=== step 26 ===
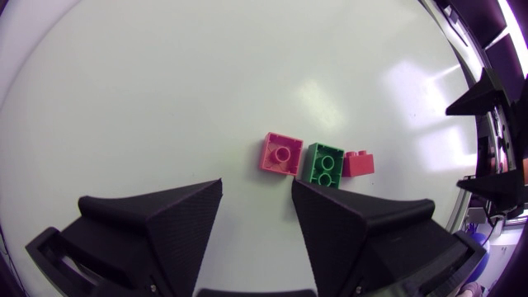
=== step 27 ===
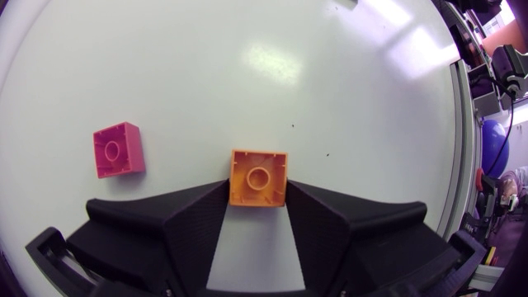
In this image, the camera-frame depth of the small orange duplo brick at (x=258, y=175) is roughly 9.4 cm.
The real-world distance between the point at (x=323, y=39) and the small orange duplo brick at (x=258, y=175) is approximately 13.5 cm.
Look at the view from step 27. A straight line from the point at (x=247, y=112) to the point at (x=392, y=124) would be 13.7 cm long.
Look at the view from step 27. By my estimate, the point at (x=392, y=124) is 14.4 cm from the camera.
